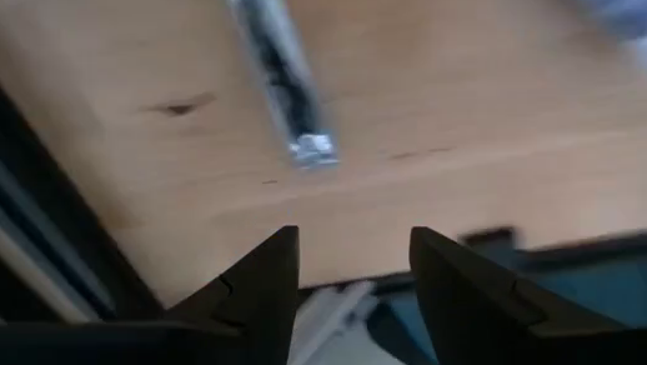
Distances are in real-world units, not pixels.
Question: how far point (x=289, y=64) from point (x=566, y=289)
A rough figure will do.
Answer: Approximately 185 millimetres

Question: From the camera's point of view, which is nearer: point (x=171, y=276) or point (x=93, y=74)?
Answer: Point (x=93, y=74)

Question: Which of point (x=85, y=128) and point (x=297, y=26) is the camera farther from?
Answer: Point (x=85, y=128)

Question: what depth is point (x=267, y=358) at
A rough figure will do.
Answer: Approximately 73 millimetres

Question: What is the depth value of point (x=289, y=64)? A rough figure will do.
Answer: Approximately 137 millimetres

Question: What's the range from the camera to point (x=566, y=289)? A rough figure will do.
Answer: Approximately 212 millimetres

Question: So how far is point (x=267, y=358) from point (x=297, y=26)? A rough figure will do.
Answer: Approximately 101 millimetres

